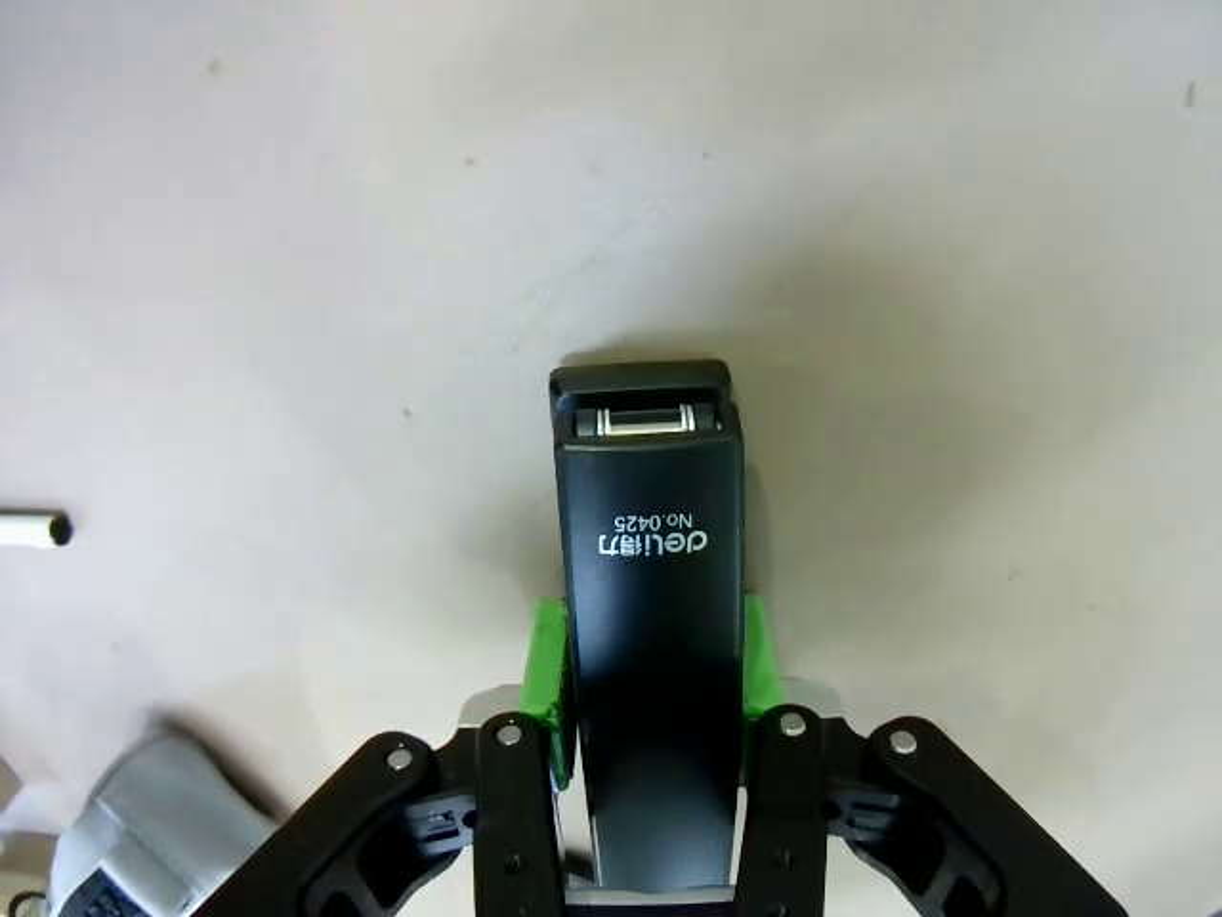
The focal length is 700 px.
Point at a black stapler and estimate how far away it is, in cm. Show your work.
Position in the image: (650, 612)
Edges: (568, 632), (745, 620)
Size in pixels = √((745 − 568)² + (632 − 620)²) = 177 px
True size ≈ 2.8 cm
Distance = focal length × true size / size in pixels = 700 × 2.8 / 177 = 11.1 cm
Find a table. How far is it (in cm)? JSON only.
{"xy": [289, 228], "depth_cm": 12.5}
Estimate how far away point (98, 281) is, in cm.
13.5
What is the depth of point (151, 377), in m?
0.14
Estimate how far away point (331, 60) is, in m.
0.11
